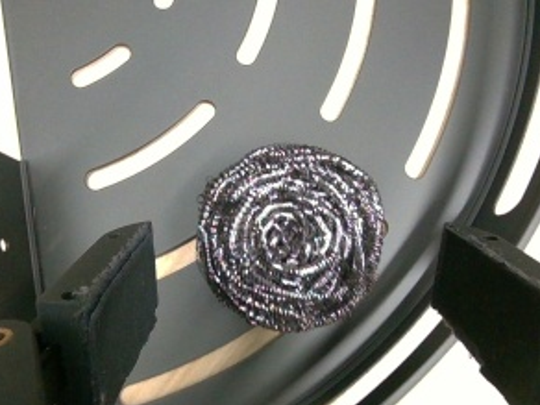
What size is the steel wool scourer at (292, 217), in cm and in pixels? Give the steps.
True size ≈ 5.6 cm
Edges: (284, 332), (298, 145)
Size in the image = √((298 - 284)² + (332 - 145)²) = 188 px
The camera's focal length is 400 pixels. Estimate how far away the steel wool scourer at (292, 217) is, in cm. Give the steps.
Depth = focal length · true size / size in the image = 400 · 5.6 / 188 = 11.9 cm
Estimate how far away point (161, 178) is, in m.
0.155
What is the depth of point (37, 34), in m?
0.159
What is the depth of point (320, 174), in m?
0.118
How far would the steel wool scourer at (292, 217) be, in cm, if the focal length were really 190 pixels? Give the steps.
Depth = focal length · true size / size in the image = 190 · 5.6 / 188 = 5.7 cm
